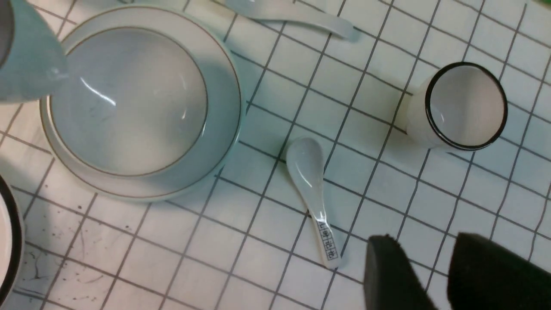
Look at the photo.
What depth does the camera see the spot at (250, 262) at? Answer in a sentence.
The range from the camera to the spot at (250, 262) is 37.1 cm.
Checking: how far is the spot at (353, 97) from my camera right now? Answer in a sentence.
The spot at (353, 97) sits 40.0 cm from the camera.
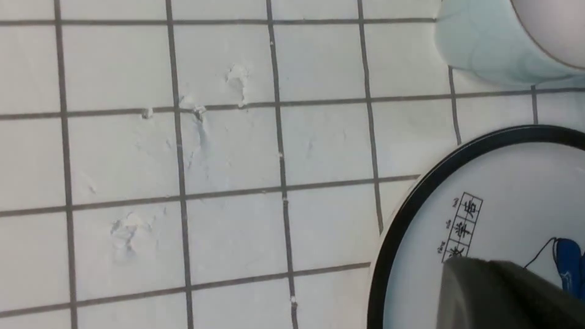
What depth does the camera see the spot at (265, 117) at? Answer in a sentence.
The range from the camera to the spot at (265, 117) is 25.8 cm.
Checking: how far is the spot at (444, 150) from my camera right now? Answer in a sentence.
The spot at (444, 150) sits 28.4 cm from the camera.
